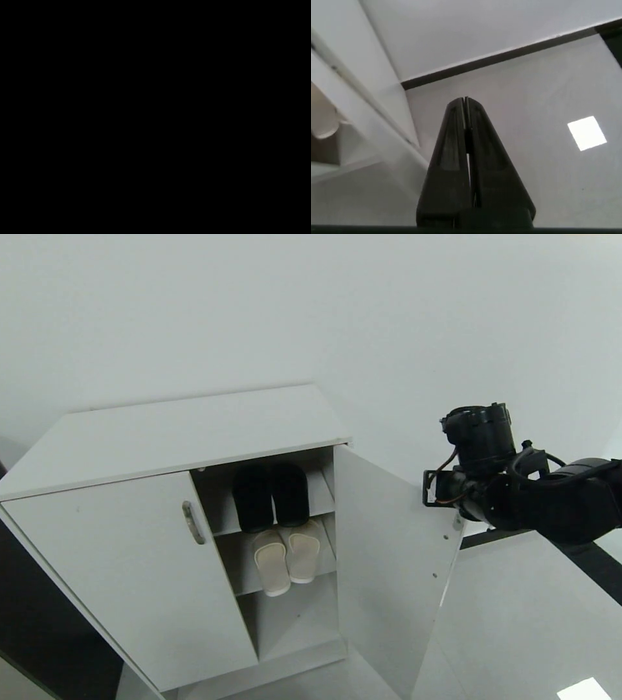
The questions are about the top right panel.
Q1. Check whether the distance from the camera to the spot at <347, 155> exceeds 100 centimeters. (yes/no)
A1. No.

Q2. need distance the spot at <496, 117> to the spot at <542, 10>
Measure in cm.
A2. About 43.3 centimeters.

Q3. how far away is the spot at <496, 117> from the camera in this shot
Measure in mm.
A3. The depth is 926 millimeters.

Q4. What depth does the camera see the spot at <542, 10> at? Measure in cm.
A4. Approximately 68.8 centimeters.

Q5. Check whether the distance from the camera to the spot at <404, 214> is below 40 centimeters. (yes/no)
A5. No.

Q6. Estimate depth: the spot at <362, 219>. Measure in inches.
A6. I'd say 32.0 inches.

